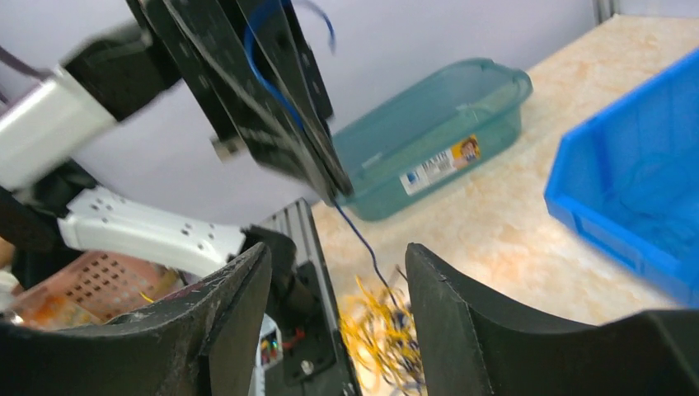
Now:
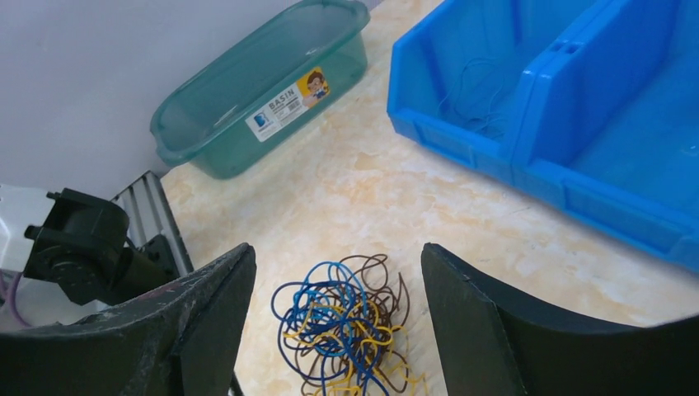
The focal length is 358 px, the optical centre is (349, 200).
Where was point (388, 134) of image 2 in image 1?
[538, 210]
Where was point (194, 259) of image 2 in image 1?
[337, 291]
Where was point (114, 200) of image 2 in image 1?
[272, 219]
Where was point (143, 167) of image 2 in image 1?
[298, 193]
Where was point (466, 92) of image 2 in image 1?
[636, 182]
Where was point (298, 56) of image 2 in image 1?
[448, 110]
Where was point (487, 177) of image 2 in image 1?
[653, 284]
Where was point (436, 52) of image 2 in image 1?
[608, 144]
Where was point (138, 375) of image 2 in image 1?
on the gripper
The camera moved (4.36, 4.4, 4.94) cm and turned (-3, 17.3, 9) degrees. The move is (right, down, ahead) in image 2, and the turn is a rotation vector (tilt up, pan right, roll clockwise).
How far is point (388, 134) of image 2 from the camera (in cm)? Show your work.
Same point in image 1: (538, 210)
Lens distortion: small
Corrected for the turn = (538, 210) rotated by (3, -17.3, -9) degrees = (414, 172)
Disparity in y = 172 - 134 = 38 px
Pixels from centre = 172 - 200 = -28 px
Depth = (focal length * move down - pixels from centre * move ahead) / disparity = (358 * 4.4 - (-28) * 4.94) / 38 = (1575.2 - (-138.32)) / 38 = 1713.52 / 38 = 45.1 cm
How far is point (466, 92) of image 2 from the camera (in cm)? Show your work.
Same point in image 1: (636, 182)
Lens distortion: small
Corrected for the turn = (636, 182) rotated by (3, -17.3, -9) degrees = (485, 137)
Disparity in y = 137 - 92 = 45 px
Pixels from centre = 137 - 200 = -63 px
Depth = (focal length * move down - pixels from centre * move ahead) / disparity = (358 * 4.4 - (-63) * 4.94) / 45 = (1575.2 - (-311.22)) / 45 = 1886.42 / 45 = 41.9 cm
